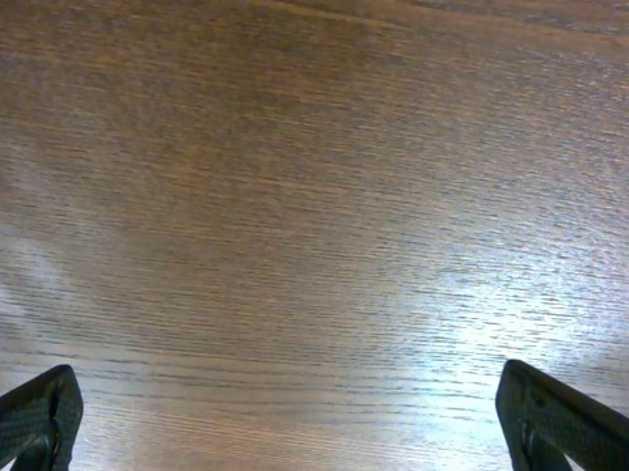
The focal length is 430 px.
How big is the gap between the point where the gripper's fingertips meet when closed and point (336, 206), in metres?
0.075

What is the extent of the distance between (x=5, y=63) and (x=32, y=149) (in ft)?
0.093

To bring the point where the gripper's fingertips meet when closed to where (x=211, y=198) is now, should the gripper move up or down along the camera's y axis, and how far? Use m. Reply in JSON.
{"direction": "up", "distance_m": 0.047}

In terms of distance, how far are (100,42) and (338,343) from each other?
0.142 metres

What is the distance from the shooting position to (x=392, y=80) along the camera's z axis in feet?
0.444

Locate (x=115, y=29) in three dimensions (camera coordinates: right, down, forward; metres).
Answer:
(-0.061, -0.063, 0.127)

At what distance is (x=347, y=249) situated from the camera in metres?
0.162

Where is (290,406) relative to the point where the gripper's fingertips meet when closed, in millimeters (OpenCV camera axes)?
(-5, 46, 103)

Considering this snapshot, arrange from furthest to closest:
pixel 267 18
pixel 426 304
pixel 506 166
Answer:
pixel 426 304 → pixel 506 166 → pixel 267 18

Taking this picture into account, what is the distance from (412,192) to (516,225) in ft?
0.136

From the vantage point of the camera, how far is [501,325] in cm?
17.8

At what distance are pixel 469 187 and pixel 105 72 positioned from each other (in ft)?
0.418

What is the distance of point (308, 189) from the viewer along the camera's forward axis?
15.1 centimetres

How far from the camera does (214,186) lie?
15.0cm

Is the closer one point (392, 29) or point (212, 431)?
point (392, 29)

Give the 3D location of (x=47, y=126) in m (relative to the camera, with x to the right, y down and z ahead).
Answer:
(-0.091, -0.037, 0.139)

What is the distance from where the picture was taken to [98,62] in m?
0.131

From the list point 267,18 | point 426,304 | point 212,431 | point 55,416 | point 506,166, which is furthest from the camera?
point 212,431

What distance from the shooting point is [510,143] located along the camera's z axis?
0.145 m

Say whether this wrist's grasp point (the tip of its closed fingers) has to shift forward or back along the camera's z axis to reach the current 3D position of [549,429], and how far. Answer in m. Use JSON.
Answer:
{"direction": "back", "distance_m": 0.017}

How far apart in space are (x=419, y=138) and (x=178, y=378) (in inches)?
5.72

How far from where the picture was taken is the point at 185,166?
5.76 inches

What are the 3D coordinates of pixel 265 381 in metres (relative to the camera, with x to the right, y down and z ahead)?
(-0.022, 0.066, 0.191)

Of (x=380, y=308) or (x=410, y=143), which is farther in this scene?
(x=380, y=308)

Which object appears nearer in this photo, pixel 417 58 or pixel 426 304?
pixel 417 58

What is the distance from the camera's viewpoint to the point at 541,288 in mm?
171

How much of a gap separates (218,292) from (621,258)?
0.155m
